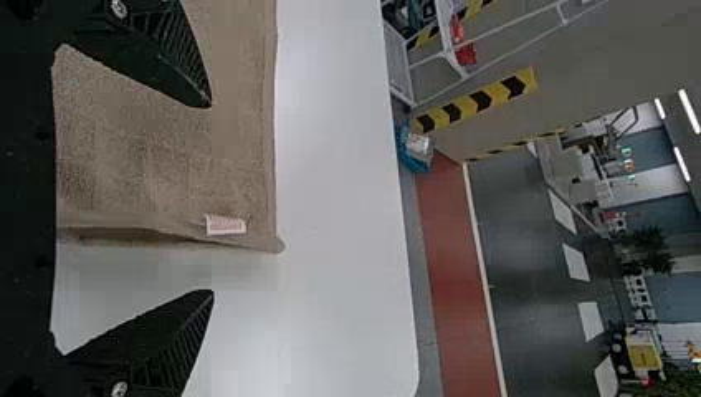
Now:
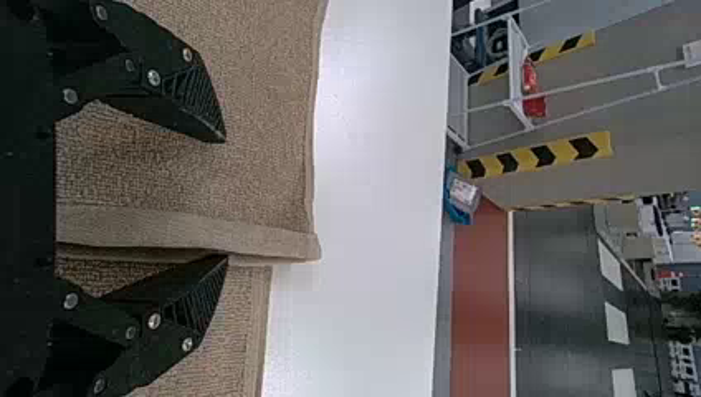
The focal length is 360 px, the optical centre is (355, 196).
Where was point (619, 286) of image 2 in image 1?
[573, 231]
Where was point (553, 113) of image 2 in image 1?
[482, 59]
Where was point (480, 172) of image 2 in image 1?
[430, 126]
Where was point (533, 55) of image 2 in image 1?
[459, 13]
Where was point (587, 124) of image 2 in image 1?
[513, 65]
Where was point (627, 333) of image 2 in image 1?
[586, 271]
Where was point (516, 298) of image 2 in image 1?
[482, 242]
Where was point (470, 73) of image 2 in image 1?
[407, 39]
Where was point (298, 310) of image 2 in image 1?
[296, 74]
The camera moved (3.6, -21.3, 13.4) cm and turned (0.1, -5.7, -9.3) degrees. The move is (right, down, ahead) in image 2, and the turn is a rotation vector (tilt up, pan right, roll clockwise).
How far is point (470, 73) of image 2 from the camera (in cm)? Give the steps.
Same point in image 1: (407, 39)
Lens distortion: small
Without the rotation = (407, 39) rotated by (-0.1, 5.7, 9.3) degrees = (469, 50)
Disparity in y = 50 − 73 = -23 px
Pixels from centre = 50 − 196 = -146 px
Depth = (focal length × move down − pixels from centre × move ahead) / disparity = (360 × (-21.3) − (-146) × 13.4) / (-23) = (-7668 − (-1956.4)) / (-23) = -5711.6 / (-23) = 248.3 cm
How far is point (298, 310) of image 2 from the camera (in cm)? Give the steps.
Same point in image 1: (296, 74)
Lens distortion: small
Without the rotation = (296, 74) rotated by (-0.1, 5.7, 9.3) degrees = (352, 71)
Disparity in y = 71 − 310 = -239 px
Pixels from centre = 71 − 196 = -125 px
Depth = (focal length × move down − pixels from centre × move ahead) / disparity = (360 × (-21.3) − (-125) × 13.4) / (-239) = (-7668 − (-1675)) / (-239) = -5993 / (-239) = 25.1 cm
